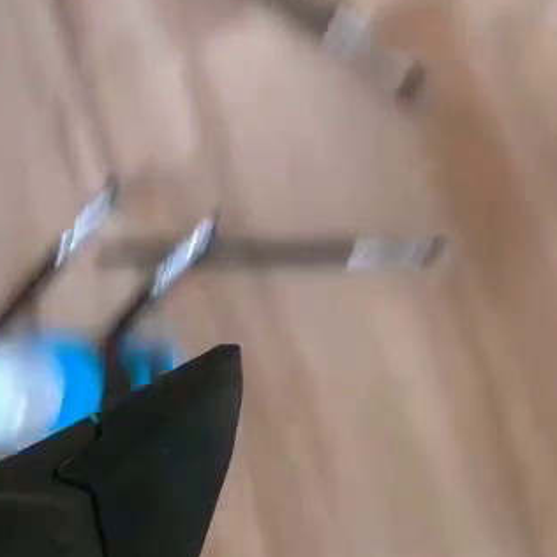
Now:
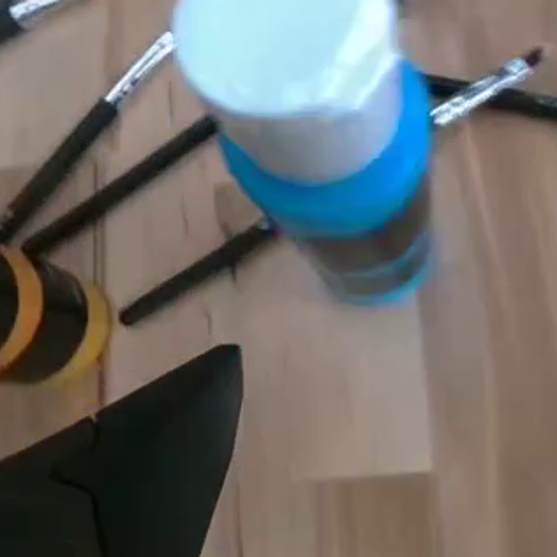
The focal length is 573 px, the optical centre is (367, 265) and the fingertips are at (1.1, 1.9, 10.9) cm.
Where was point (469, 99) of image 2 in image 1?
[173, 266]
